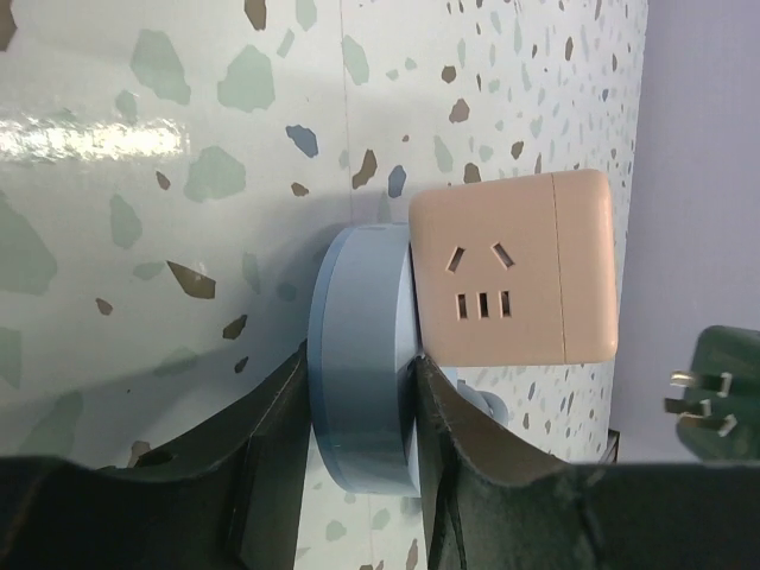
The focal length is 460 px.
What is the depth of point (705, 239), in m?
0.571
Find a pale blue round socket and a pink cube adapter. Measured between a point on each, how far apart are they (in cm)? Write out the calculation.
Pale blue round socket: at (356, 344), depth ≈ 13.1 cm
Pink cube adapter: at (511, 266), depth ≈ 13.4 cm
Offset in the image plane ≈ 5.0 cm
Depth offset = 13.4 - 13.1 = 0.3 cm
Distance = sqrt(offset in the image plane^2 + depth offset^2) = sqrt(5.0^2 + 0.3^2) = 5.0 cm
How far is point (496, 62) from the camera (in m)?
0.270
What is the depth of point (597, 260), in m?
0.129
